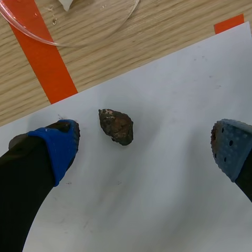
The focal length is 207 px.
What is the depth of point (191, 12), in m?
0.127
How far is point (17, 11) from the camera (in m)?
0.121
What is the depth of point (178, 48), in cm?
13.3
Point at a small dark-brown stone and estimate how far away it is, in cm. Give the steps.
Position in the image: (116, 126)
Opposite edges: (101, 127), (132, 127)
Apparent size = 132 - 101 = 31 px
Actual size ≈ 2.0 cm
Distance = focal length * actual size / apparent size = 207 * 2.0 / 31 = 13.4 cm
